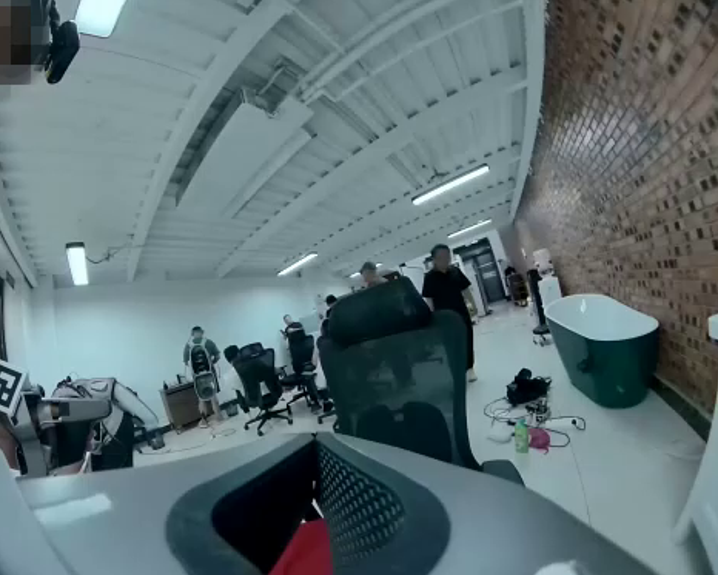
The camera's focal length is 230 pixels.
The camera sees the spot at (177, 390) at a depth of 104.4 in.
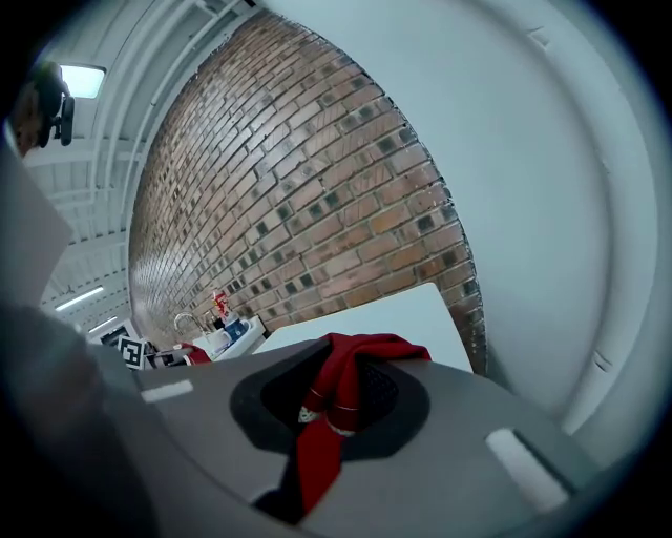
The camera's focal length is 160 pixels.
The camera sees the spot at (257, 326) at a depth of 25.4 in.
